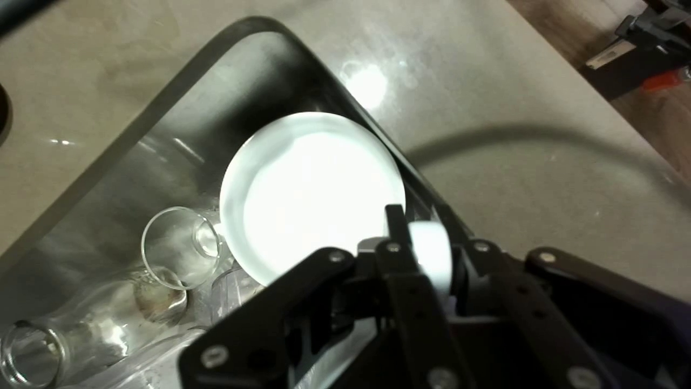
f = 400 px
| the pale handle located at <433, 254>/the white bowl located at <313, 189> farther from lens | white bowl |
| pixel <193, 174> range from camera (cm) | 37.6 |
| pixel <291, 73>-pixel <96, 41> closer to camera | pixel <96, 41> |
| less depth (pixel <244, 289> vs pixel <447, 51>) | pixel <447, 51> |
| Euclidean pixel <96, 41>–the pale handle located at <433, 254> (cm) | 25.0 |
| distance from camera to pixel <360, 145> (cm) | 35.5 |
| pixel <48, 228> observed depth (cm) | 26.8 |
